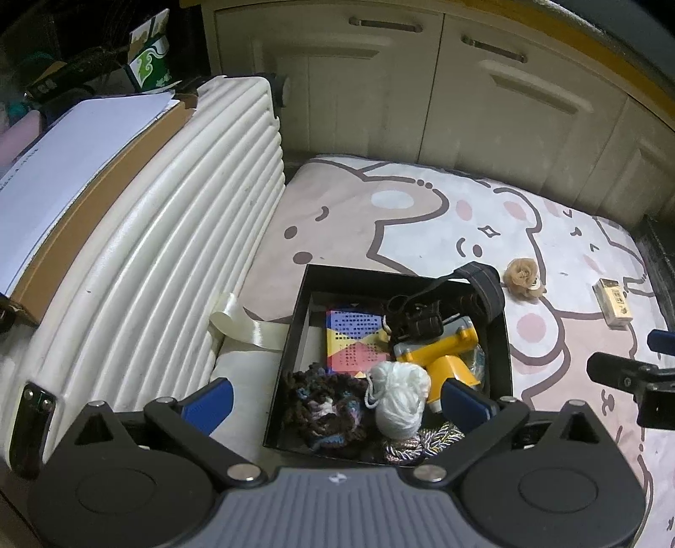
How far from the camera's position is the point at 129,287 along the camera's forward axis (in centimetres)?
17.7

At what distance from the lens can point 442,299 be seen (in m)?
0.27

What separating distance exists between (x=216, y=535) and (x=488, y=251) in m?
0.44

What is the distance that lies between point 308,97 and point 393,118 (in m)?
0.15

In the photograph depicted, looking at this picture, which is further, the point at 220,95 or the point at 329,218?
the point at 329,218

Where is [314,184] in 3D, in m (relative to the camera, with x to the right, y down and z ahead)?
(-0.030, -0.187, 0.475)

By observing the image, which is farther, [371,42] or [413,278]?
[371,42]

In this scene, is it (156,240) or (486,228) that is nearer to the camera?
(156,240)

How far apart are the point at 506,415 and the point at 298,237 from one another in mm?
367

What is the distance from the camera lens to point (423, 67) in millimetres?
364

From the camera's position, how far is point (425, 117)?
438 millimetres

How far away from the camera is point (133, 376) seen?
0.19m

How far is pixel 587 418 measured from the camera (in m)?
0.07

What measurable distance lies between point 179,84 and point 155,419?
0.43 metres

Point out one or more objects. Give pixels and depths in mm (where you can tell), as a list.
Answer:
- white ribbed suitcase (160, 253): 207 mm
- brown hair scrunchie (523, 276): 340 mm
- small cream carton (614, 304)
- white yarn ball (399, 398): 221 mm
- black strap (485, 283): 246 mm
- colourful card (352, 337): 295 mm

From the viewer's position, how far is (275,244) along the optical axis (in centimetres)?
40.7

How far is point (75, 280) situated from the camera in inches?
5.47

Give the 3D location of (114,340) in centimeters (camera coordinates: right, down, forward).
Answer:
(-14.0, 2.5, 16.6)
